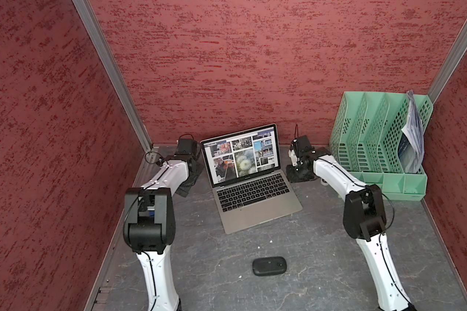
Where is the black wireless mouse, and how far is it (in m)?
(265, 265), 0.868 m
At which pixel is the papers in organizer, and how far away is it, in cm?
(411, 146), 96.2 cm
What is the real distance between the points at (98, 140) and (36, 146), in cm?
24.6
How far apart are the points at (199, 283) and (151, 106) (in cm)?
72.4
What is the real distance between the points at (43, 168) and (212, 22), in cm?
63.6
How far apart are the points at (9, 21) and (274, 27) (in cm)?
66.8
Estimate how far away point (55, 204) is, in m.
0.71
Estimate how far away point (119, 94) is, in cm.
102.0
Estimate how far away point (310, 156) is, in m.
0.82
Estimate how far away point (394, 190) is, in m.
1.05
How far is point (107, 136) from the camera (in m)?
0.95
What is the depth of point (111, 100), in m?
0.98
